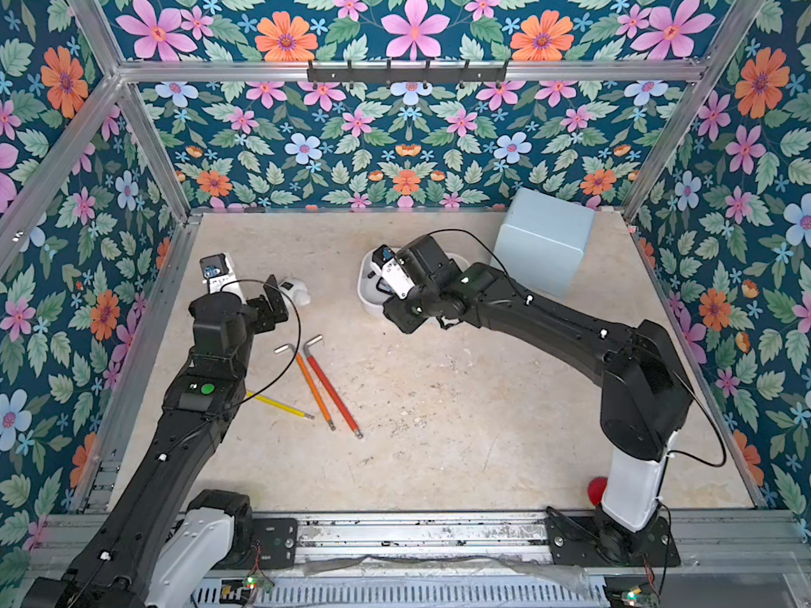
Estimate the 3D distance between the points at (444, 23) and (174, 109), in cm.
61.0
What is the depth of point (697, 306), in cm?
100.4
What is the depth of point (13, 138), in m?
0.716
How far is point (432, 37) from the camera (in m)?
0.911
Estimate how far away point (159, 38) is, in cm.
91.0
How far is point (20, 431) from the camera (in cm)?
73.6
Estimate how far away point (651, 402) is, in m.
0.488
